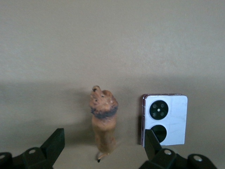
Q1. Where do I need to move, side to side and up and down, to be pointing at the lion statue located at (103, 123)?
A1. 0.1 centimetres to the left, 2.0 centimetres up.

